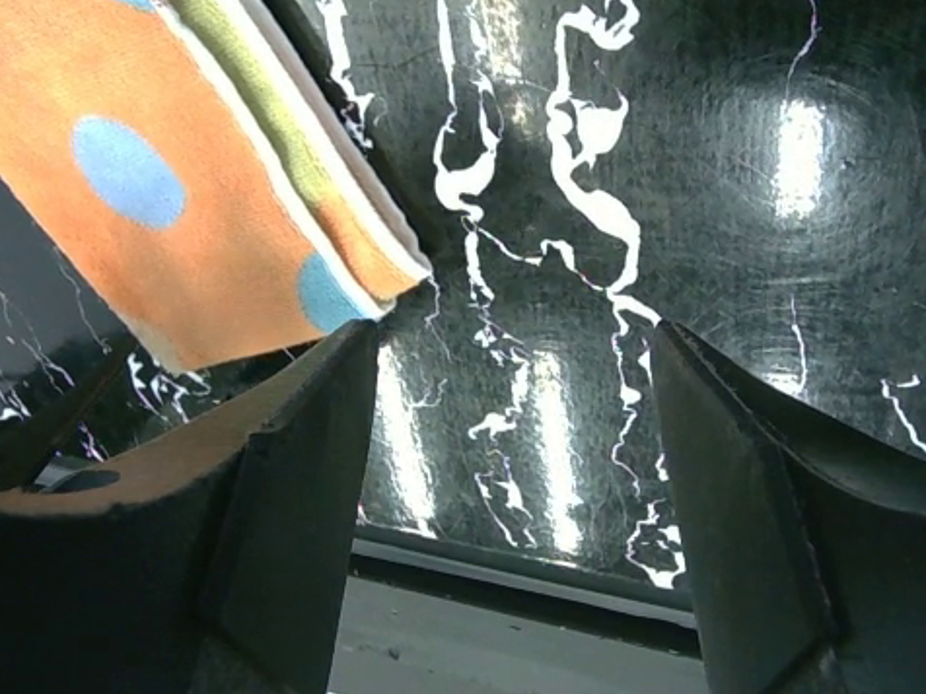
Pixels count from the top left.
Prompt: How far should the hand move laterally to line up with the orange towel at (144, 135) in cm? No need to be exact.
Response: 12 cm left

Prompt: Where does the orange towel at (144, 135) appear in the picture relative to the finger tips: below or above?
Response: above

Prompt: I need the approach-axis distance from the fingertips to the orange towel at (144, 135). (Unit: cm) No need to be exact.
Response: 10 cm

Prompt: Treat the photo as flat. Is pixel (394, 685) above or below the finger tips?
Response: below

